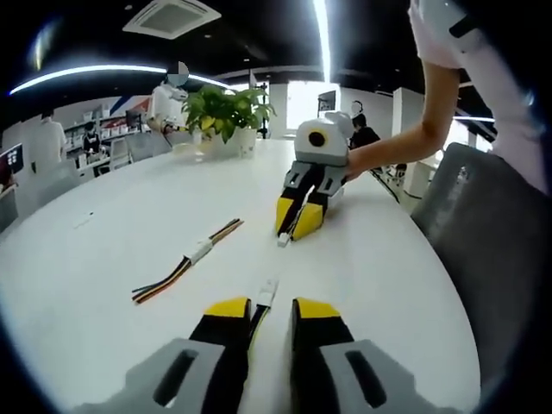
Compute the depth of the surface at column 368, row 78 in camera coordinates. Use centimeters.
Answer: about 345.5 centimeters
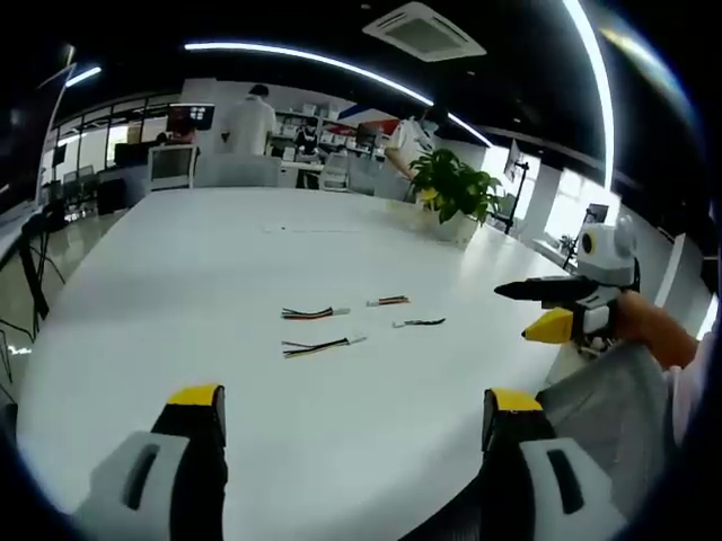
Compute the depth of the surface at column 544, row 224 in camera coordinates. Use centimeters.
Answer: about 401.4 centimeters
